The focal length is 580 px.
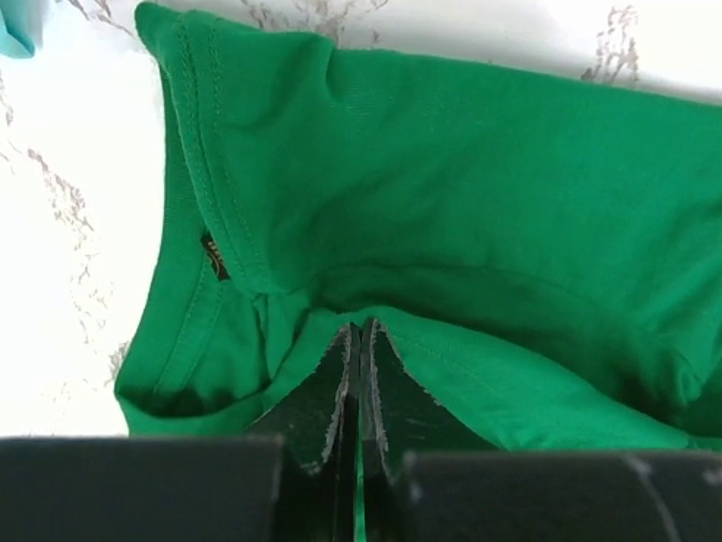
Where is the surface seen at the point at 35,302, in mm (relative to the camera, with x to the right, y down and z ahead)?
(-113, 11, 200)

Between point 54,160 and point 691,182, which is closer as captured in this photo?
point 54,160

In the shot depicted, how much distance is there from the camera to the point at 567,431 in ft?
0.80

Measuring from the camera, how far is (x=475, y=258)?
219 millimetres

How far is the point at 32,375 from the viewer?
8.35 inches

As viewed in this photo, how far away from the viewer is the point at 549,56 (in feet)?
0.64

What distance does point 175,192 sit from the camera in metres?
0.19

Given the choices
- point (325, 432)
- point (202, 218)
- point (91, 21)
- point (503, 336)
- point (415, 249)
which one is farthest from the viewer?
point (503, 336)

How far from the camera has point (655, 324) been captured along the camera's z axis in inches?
9.61

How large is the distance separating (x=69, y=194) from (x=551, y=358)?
0.640ft

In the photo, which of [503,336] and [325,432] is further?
[503,336]

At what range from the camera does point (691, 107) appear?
20.5cm

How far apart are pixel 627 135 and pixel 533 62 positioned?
4.5 cm

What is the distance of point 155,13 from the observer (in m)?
0.15

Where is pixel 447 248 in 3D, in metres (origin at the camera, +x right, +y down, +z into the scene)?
(0.032, -0.009, 0.215)

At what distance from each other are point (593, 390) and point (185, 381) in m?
0.17

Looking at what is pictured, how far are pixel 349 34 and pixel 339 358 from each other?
4.46 inches

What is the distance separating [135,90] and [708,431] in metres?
0.30

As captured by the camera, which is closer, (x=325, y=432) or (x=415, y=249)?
(x=325, y=432)

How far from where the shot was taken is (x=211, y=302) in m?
0.21

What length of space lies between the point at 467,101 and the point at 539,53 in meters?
0.03

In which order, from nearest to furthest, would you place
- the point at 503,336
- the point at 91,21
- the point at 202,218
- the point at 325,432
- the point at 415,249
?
the point at 325,432
the point at 91,21
the point at 202,218
the point at 415,249
the point at 503,336

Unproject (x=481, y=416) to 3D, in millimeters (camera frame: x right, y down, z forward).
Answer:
(51, 61, 242)
